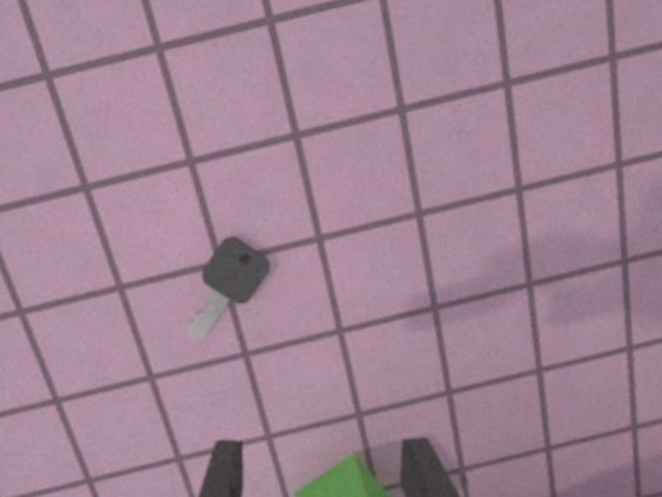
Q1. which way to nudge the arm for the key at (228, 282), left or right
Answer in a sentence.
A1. The key at (228, 282) lies to the gripper's left.

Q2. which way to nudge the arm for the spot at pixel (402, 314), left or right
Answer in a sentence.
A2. The spot at pixel (402, 314) lies to the gripper's right.

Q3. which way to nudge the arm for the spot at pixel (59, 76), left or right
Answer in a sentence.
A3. The spot at pixel (59, 76) lies to the gripper's left.

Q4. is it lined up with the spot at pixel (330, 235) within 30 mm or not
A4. No

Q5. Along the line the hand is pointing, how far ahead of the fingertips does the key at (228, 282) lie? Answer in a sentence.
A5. The axial distance from the jaws to the key at (228, 282) is 5.9 cm.

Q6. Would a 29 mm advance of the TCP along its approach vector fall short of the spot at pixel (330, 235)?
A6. Yes

